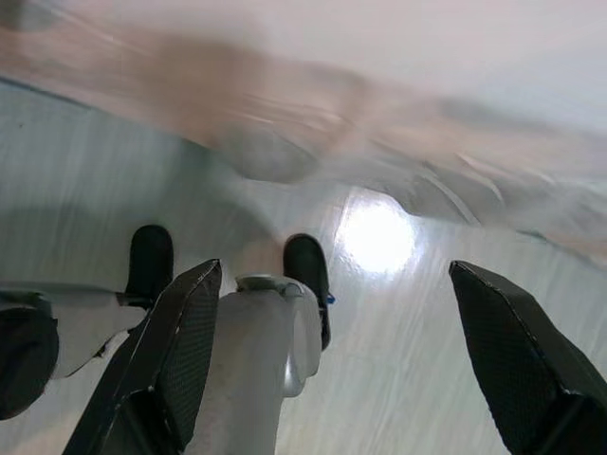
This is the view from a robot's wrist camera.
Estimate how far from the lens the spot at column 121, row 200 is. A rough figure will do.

Approximately 64 cm.

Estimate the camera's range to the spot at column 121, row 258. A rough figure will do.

Approximately 65 cm.

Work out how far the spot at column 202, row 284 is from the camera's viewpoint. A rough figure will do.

Approximately 10 cm.

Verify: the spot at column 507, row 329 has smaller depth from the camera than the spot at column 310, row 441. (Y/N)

Y.

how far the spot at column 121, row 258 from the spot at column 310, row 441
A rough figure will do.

Approximately 45 cm.

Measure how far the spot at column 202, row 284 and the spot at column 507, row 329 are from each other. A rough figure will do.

Approximately 7 cm.

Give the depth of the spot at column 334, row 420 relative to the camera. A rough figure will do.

Approximately 67 cm.

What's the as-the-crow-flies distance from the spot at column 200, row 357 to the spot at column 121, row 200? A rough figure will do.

Approximately 62 cm.

